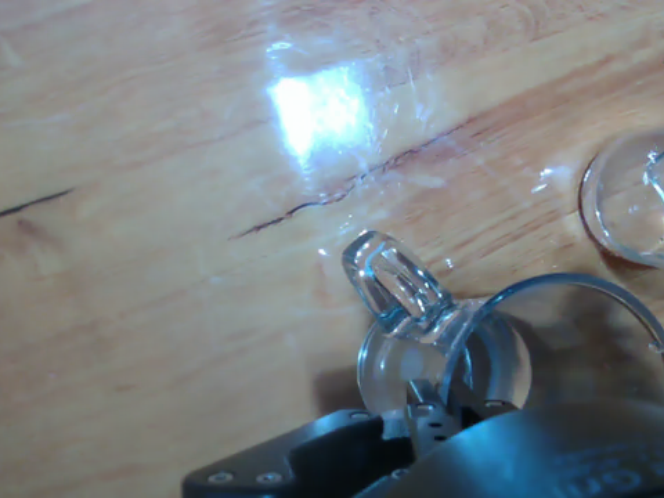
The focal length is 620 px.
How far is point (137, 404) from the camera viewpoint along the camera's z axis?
358mm

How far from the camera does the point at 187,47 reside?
14.06 inches

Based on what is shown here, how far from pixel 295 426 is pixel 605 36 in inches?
11.32

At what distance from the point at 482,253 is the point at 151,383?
20.5 cm

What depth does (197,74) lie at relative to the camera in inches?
14.07

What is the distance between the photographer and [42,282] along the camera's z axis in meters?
0.36

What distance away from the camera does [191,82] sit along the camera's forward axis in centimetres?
35.7

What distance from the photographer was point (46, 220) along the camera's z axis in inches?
14.00

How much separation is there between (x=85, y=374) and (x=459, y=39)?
0.943ft

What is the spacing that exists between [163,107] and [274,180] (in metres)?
0.07

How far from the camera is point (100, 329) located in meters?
0.36

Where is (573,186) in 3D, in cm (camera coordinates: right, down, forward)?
(14.0, -3.7, 36.5)

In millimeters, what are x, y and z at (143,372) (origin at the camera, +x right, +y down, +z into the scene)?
(-108, 71, 358)

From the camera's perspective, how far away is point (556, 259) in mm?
365

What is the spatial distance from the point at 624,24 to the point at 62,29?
321mm

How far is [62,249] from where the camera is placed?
35.6cm

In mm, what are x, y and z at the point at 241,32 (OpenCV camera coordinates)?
(-52, -123, 358)

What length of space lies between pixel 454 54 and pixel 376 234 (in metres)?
0.11
